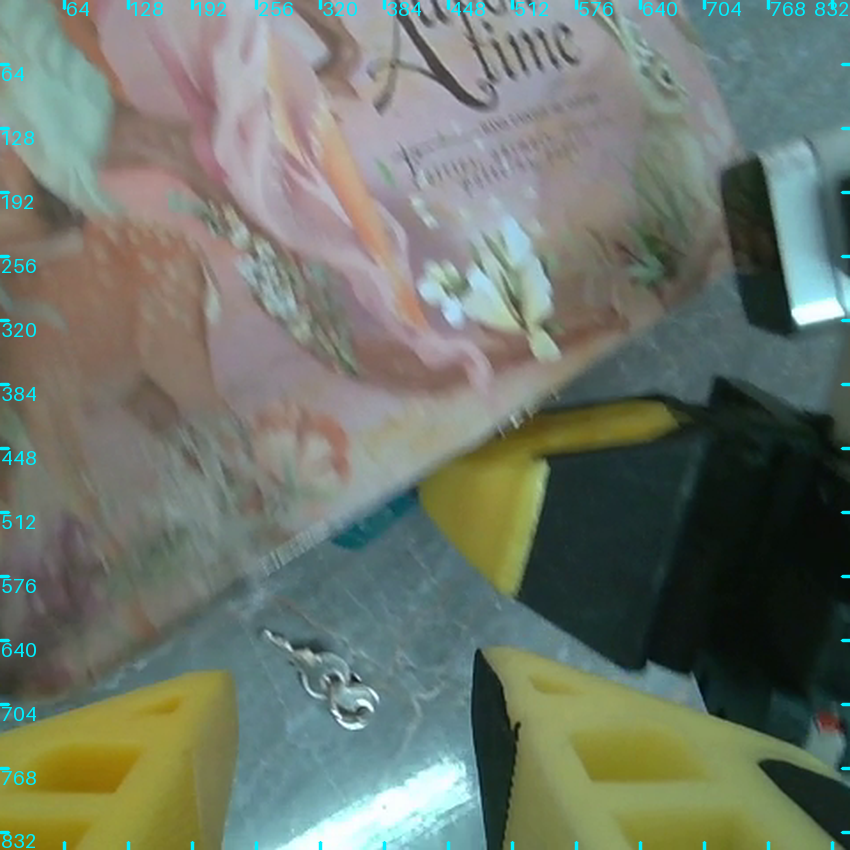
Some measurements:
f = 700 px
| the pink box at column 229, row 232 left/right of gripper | Left |
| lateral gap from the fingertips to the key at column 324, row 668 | 8mm to the left |
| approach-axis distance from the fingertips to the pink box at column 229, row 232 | 54mm |
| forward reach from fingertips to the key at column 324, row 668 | 91mm |
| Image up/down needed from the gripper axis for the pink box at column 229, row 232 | Up |
